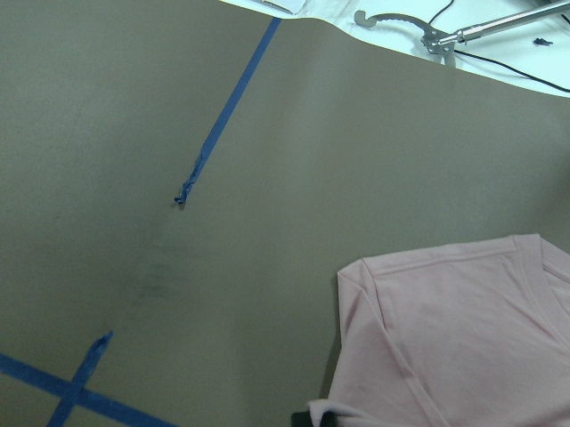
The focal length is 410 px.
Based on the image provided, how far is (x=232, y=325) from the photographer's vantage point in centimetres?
29.4

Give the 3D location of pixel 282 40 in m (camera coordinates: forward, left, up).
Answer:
(0.437, 0.003, 0.185)

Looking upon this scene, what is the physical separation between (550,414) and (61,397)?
324 millimetres

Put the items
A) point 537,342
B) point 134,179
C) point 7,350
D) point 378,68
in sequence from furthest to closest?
point 378,68 → point 134,179 → point 537,342 → point 7,350

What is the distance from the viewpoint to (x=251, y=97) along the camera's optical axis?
15.62 inches

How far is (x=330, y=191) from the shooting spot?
1.158 ft

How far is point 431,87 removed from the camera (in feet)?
1.379

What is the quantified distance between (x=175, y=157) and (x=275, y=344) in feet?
0.586

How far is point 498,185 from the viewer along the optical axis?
0.369 metres

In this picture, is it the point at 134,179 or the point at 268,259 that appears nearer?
the point at 268,259

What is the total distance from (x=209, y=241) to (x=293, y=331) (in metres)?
0.094

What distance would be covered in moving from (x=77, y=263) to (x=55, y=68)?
0.209 meters

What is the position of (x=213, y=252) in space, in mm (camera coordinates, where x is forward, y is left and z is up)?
(319, 56, -28)

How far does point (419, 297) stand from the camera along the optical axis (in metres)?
0.312

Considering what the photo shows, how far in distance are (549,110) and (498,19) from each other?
0.249m

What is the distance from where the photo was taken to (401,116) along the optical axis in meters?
0.399

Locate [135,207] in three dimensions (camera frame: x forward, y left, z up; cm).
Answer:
(33.2, 12.0, 0.7)

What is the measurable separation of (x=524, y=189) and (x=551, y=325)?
122 millimetres

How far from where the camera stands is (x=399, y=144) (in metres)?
0.383

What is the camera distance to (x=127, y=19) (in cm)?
43.6

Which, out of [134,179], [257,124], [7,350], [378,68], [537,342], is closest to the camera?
[7,350]

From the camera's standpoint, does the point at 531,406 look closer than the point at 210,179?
Yes

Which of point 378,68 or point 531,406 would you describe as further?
point 378,68
